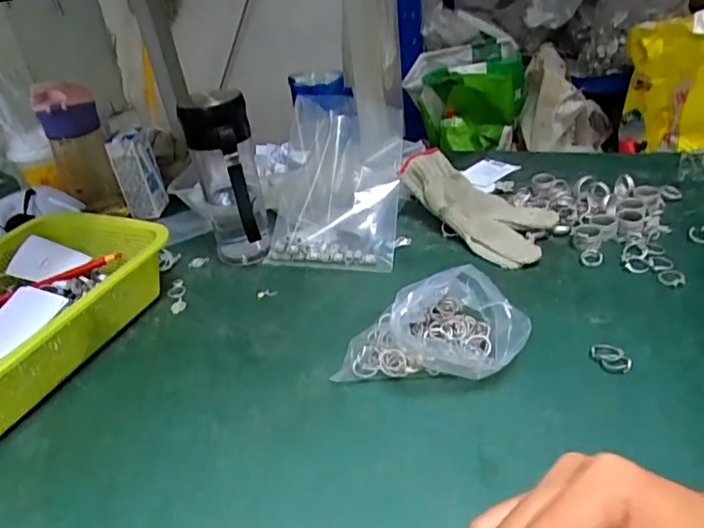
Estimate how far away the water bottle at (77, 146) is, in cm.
72.6
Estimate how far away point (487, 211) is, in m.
0.604
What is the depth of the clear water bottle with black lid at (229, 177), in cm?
60.2
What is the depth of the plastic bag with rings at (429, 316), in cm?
44.9
